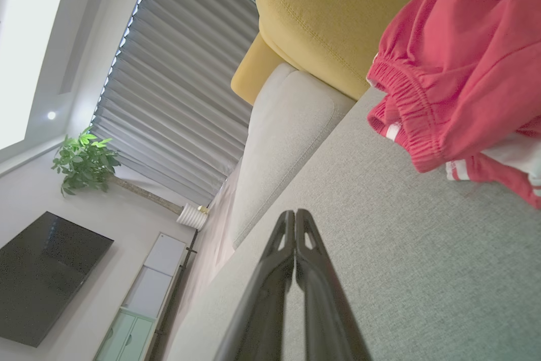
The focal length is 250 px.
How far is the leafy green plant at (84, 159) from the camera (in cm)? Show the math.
True size: about 69.5 cm
Opposite edges: (75, 138), (96, 189)
Apparent size = sqrt((96 - 75)^2 + (189 - 138)^2) = 55 px
Distance = focal length * true size / apparent size = 250 * 69.5 / 55 = 315.9 cm
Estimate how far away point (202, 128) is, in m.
3.80
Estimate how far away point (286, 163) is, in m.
0.67
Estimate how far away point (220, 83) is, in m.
3.50
